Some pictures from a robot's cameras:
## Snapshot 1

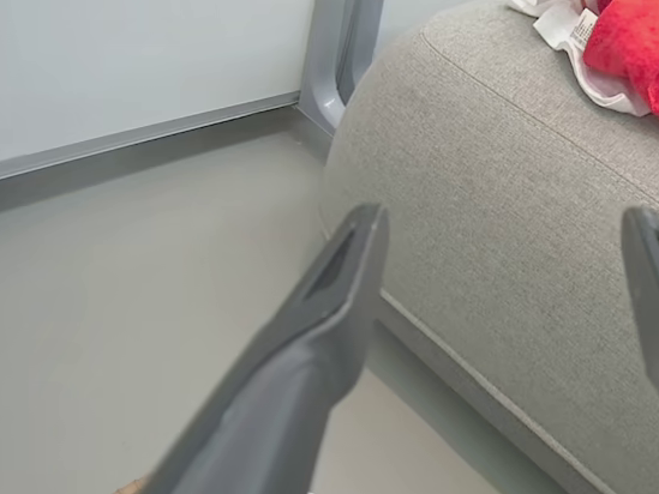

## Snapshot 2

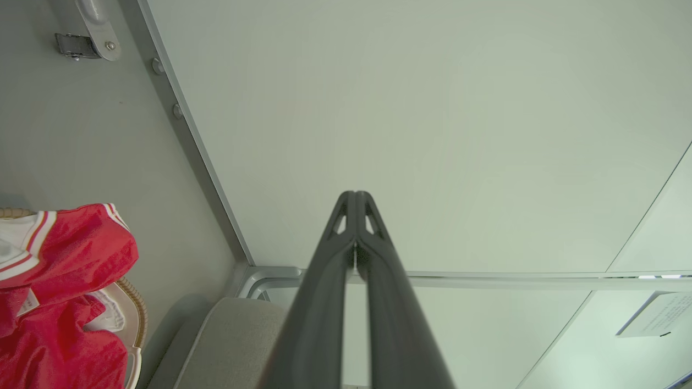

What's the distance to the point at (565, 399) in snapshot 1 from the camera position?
16.7 inches
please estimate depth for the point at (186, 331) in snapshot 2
24.4 inches
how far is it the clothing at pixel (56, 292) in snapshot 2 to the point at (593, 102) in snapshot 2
35.4 inches
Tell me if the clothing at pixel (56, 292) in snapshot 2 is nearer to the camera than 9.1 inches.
No
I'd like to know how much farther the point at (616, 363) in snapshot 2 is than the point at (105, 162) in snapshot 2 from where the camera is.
24.6 inches
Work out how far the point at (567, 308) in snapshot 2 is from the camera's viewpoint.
36.1 inches
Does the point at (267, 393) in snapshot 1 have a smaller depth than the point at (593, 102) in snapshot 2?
Yes
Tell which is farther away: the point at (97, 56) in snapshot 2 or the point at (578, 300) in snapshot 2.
The point at (578, 300) in snapshot 2
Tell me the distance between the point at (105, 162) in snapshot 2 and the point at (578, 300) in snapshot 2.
53.9 inches
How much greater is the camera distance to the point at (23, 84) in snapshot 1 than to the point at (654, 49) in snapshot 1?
9.5 inches
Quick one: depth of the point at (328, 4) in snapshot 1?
27.9 inches
